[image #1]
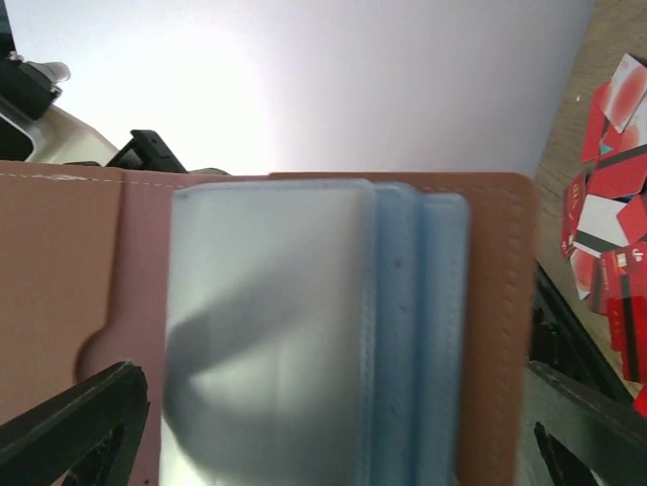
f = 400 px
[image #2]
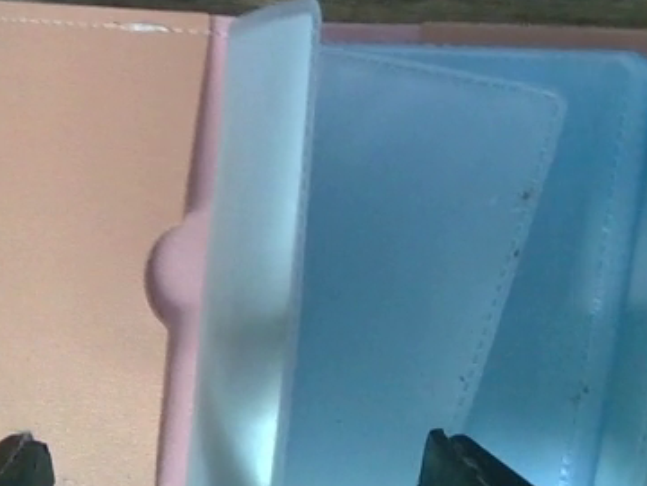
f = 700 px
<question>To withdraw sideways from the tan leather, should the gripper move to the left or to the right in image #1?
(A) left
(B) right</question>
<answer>A</answer>
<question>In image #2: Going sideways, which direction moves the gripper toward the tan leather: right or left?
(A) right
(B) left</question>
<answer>B</answer>
